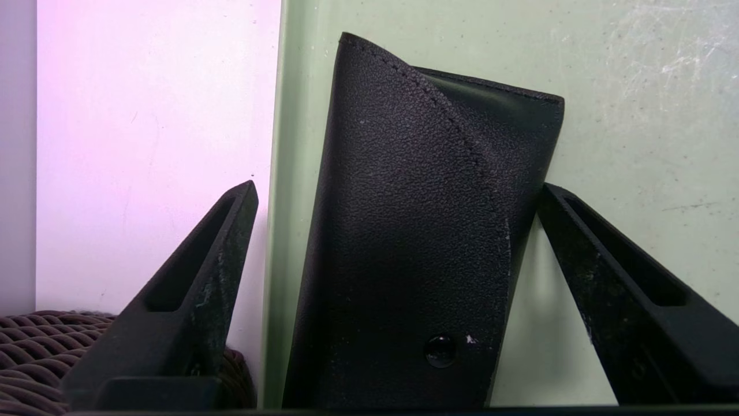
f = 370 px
How far away from the viewer does point 664,383 sit, in meters? Answer in a sentence.

The camera is 0.069 metres from point 664,383.

How far away from the viewer does the white table seen at 156,115 sit, in meters? Answer in a sentence.

The camera is 0.185 metres from the white table seen at 156,115.

How far away from the viewer does point 294,118 sit, in meters? Answer in a sentence.

The camera is 0.155 metres from point 294,118.

How far away from the viewer does the black pouch seen at 422,230 sit, in meters? Answer in a sentence.

The camera is 0.104 metres from the black pouch seen at 422,230.

